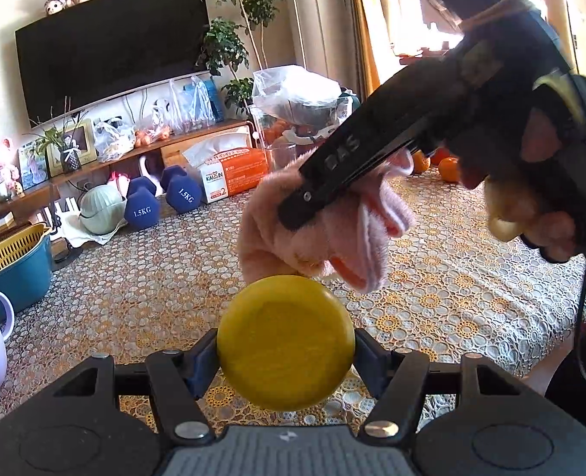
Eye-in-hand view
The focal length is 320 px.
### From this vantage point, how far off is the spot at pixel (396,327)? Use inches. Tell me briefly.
From the viewpoint of this photo, the spot at pixel (396,327) is 9.6 in away.

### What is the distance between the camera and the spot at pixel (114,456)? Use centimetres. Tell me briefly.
In camera coordinates, the spot at pixel (114,456) has a depth of 4.4 cm.

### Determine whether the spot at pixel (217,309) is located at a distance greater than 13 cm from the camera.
Yes.

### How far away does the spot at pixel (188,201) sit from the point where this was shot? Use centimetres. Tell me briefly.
The spot at pixel (188,201) lies at roughly 52.8 cm from the camera.

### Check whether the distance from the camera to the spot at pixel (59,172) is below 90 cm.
No.

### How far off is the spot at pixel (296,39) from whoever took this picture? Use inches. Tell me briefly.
The spot at pixel (296,39) appears at a camera distance of 66.0 in.

